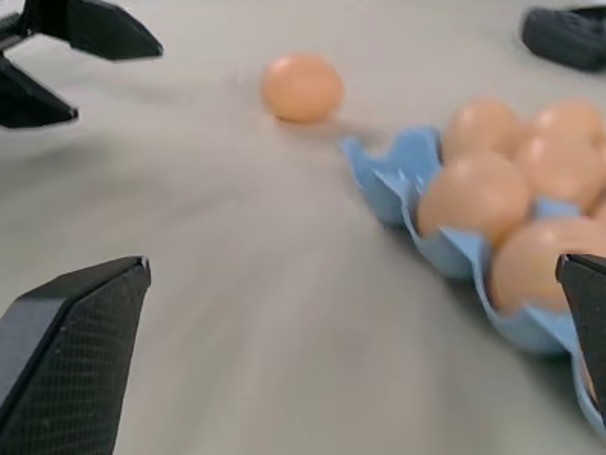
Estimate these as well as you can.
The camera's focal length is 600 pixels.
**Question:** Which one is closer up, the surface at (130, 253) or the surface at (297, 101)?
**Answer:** the surface at (130, 253)

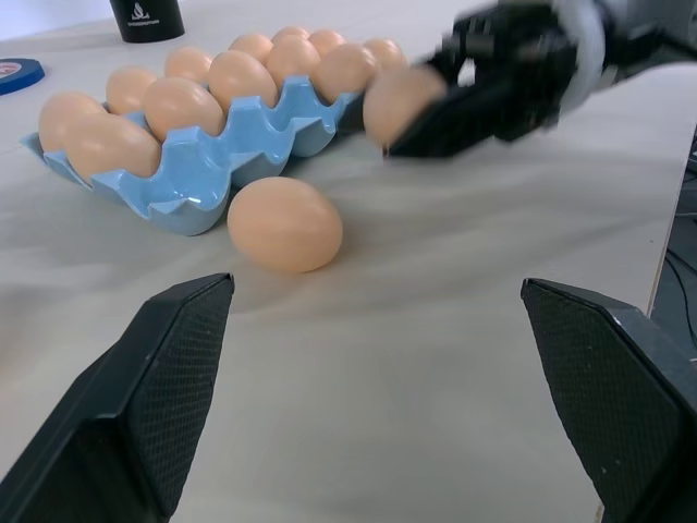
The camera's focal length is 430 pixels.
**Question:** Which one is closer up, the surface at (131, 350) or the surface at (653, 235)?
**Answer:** the surface at (131, 350)

